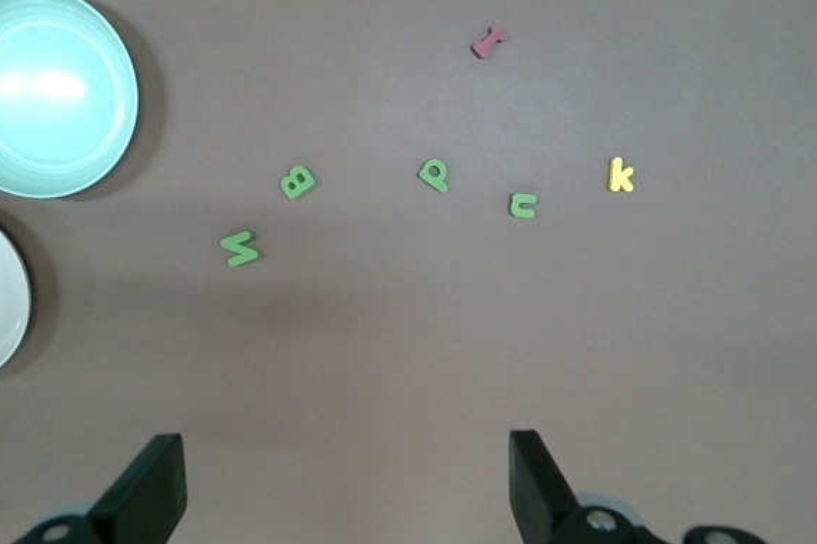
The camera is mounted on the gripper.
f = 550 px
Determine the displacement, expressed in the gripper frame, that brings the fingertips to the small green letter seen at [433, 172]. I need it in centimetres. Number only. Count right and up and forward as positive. 6.4, 8.1, 40.0
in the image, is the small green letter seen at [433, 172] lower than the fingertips no
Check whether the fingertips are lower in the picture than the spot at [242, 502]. no
